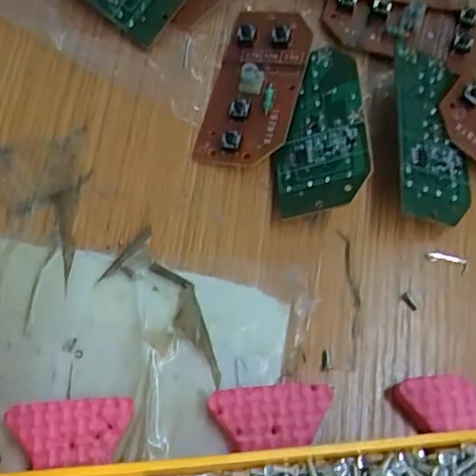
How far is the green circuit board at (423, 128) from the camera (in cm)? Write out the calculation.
Edge pixels: (427, 55), (437, 224)
Physical size ~ 5.5 cm
Size in pixels = sqrt((437 - 427)**2 + (224 - 55)**2) = 169 px
Focal length ~ 570 px
Depth = focal length * physical size / size in pixels = 570 * 5.5 / 169 = 18.6 cm
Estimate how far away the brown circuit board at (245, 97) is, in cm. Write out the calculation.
Edge pixels: (278, 12), (233, 165)
Physical size ~ 5.3 cm
Size in pixels = sqrt((278 - 233)**2 + (165 - 12)**2) = 159 px
Depth = focal length * physical size / size in pixels = 570 * 5.3 / 159 = 19.0 cm
